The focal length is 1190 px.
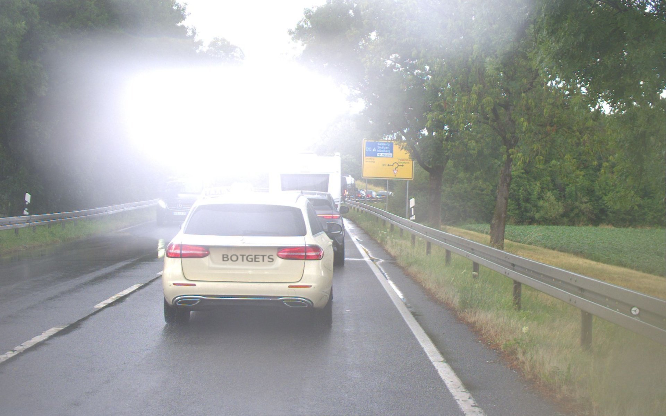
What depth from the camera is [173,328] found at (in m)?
11.9

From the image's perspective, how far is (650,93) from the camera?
1690 cm

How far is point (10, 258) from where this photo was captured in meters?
26.3

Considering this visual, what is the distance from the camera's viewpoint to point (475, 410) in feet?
27.7

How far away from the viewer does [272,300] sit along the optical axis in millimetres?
11931

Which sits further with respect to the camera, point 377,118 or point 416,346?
point 377,118

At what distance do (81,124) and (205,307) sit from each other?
34086 millimetres

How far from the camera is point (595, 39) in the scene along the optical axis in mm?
14693

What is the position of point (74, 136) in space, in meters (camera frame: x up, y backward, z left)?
(2.56, -45.36, 9.78)

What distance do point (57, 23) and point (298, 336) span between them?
31915mm

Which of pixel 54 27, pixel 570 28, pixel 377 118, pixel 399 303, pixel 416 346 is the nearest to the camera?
pixel 416 346

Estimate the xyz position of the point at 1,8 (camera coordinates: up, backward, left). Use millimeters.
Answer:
(5863, -35952, 9956)

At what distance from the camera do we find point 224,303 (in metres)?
11.9

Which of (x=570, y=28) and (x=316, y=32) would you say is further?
(x=316, y=32)

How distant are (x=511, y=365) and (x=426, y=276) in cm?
1009

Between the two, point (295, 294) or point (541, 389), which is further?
point (295, 294)

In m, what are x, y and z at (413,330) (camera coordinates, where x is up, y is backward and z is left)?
(-1.39, -13.07, -0.91)

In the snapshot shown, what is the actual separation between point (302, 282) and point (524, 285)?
5.59 metres

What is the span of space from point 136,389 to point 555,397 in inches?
124

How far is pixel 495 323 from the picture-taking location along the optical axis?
13.3 metres

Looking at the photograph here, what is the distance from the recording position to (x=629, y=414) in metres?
7.74

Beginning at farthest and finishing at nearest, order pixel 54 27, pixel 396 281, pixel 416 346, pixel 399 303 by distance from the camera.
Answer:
pixel 54 27, pixel 396 281, pixel 399 303, pixel 416 346

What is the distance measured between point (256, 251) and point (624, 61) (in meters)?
7.23
